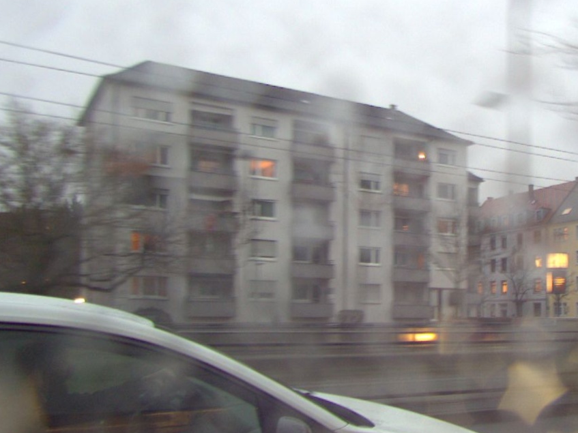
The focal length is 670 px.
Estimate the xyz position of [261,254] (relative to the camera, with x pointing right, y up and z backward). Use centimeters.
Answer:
(-178, -247, -4594)

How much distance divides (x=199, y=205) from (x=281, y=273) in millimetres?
8689

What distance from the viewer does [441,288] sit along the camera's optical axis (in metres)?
59.9

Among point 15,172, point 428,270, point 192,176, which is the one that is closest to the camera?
point 15,172

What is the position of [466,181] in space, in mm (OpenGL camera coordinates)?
(16774, 3258, -62632)

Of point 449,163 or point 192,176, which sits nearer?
point 192,176

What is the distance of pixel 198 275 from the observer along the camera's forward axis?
45.5 metres

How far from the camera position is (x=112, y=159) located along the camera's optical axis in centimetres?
3984

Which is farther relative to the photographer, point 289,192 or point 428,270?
point 428,270

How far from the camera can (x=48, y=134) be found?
3387cm

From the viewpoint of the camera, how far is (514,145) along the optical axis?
10.1m

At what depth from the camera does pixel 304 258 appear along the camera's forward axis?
46537 millimetres

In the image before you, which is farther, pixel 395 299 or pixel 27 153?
pixel 395 299

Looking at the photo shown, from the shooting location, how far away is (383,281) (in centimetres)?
4947

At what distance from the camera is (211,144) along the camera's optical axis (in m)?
46.8

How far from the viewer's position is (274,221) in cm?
4669

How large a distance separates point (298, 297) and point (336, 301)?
3.16 meters

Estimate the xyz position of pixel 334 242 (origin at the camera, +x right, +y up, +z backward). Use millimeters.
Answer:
(3272, -1795, -48295)

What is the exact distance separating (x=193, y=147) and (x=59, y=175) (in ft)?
32.3

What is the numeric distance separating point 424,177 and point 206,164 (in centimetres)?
1672

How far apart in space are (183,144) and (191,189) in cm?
277

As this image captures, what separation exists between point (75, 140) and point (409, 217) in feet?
88.3

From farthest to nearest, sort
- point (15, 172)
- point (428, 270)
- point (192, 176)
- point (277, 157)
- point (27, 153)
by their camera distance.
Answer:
point (428, 270)
point (277, 157)
point (192, 176)
point (27, 153)
point (15, 172)
